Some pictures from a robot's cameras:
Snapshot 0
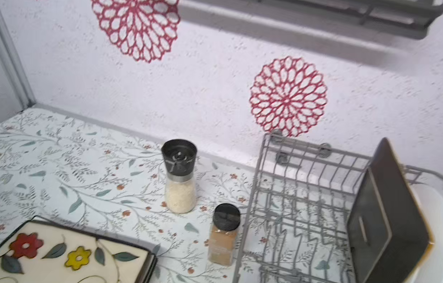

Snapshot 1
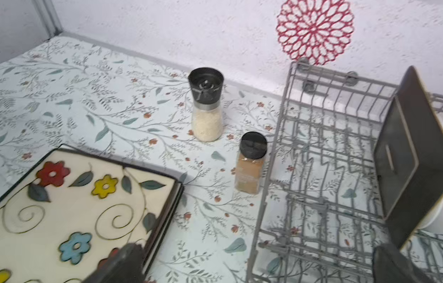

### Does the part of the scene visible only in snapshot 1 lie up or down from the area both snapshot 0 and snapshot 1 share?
down

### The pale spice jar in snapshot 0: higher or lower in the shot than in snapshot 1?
lower

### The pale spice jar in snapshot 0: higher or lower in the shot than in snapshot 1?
lower

